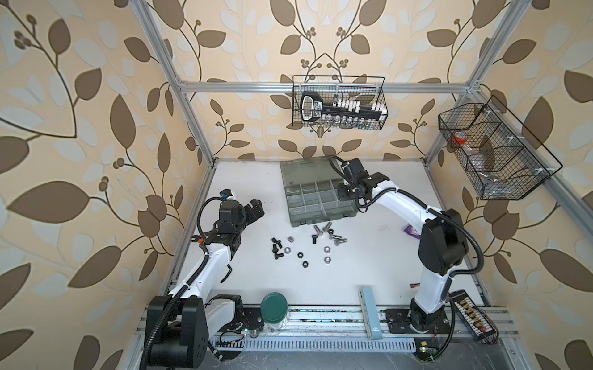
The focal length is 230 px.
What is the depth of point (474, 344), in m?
0.712
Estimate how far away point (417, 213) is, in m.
0.536
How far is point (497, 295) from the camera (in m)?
0.818
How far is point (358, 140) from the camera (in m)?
1.172
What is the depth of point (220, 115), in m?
1.059
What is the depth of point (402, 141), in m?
1.164
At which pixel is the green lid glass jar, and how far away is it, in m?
(274, 307), 0.686 m
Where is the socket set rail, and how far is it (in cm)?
(338, 113), 85.8 cm
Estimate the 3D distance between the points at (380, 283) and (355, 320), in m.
0.164
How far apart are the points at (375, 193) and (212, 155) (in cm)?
95.1
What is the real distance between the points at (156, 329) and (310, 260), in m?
0.573
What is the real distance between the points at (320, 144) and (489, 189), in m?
0.733
